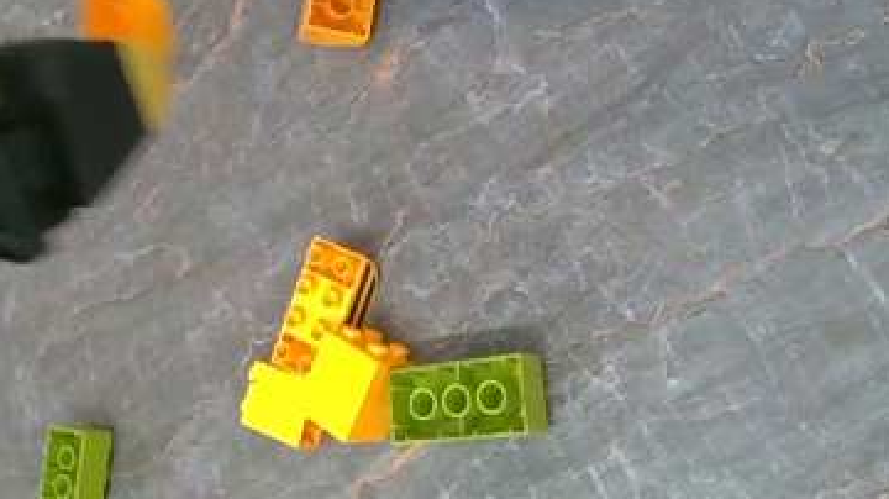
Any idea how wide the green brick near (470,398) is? Looks like 3.2 cm.
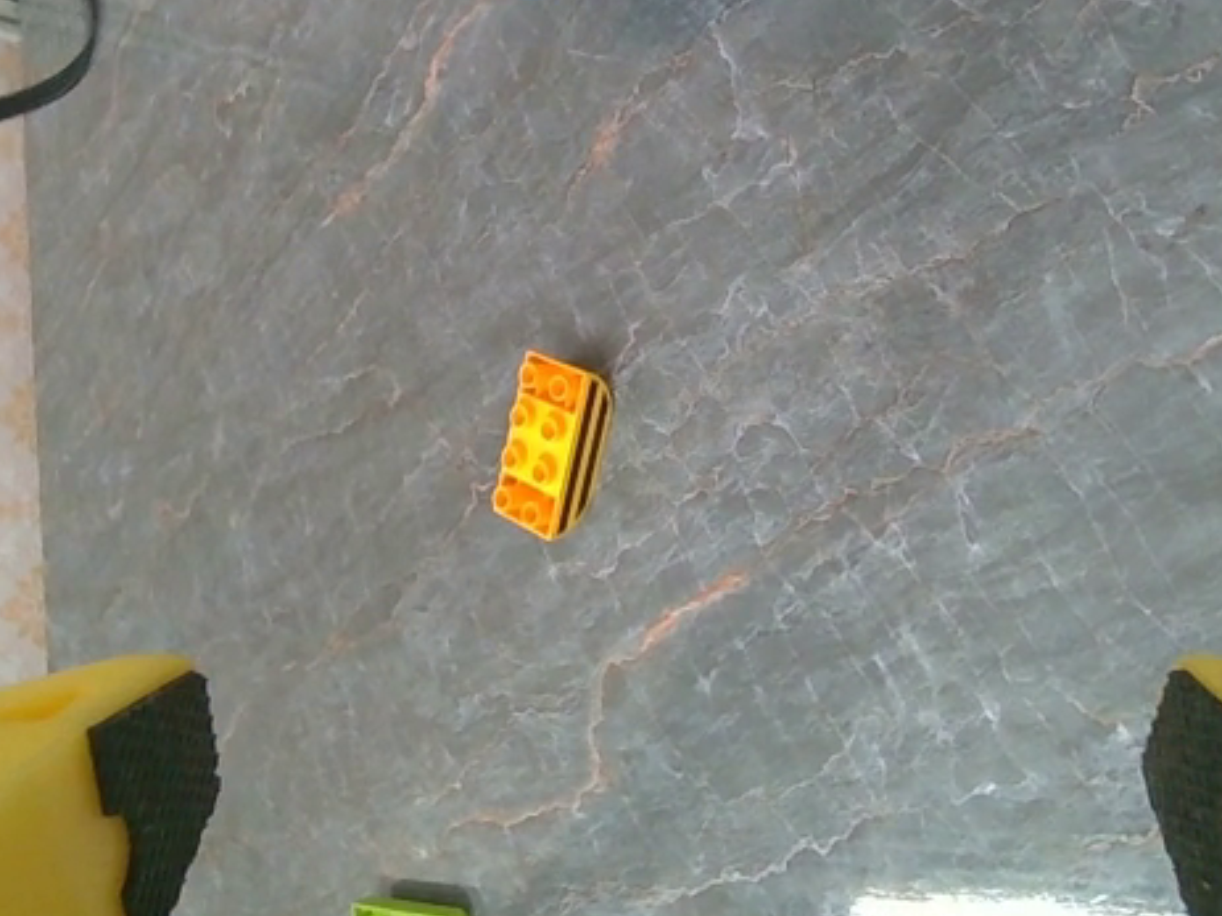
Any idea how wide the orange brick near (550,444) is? Looks like 3.5 cm.
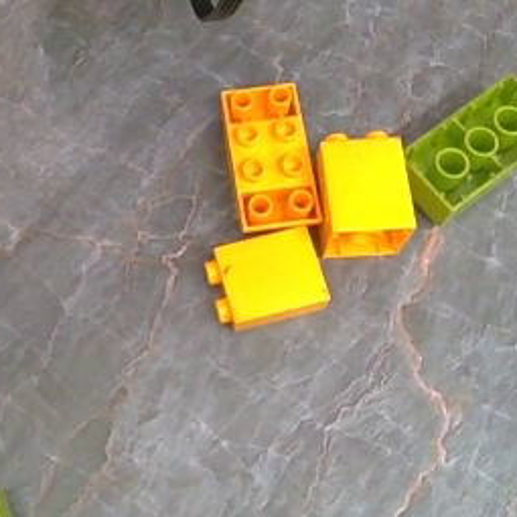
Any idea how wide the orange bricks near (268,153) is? Looks like 3.4 cm.
